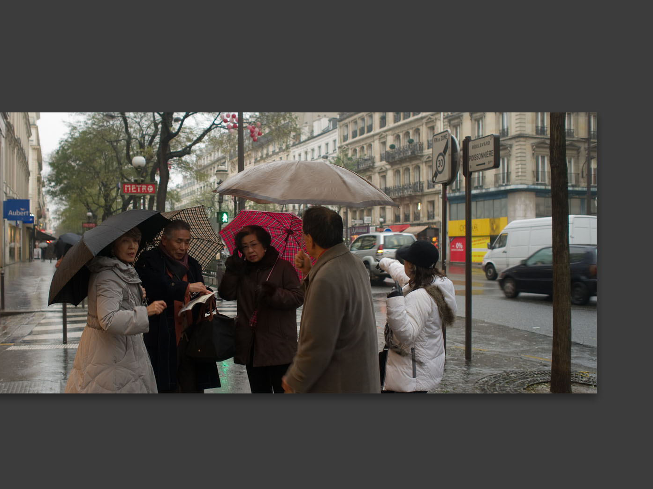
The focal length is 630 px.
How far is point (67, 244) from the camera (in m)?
6.406
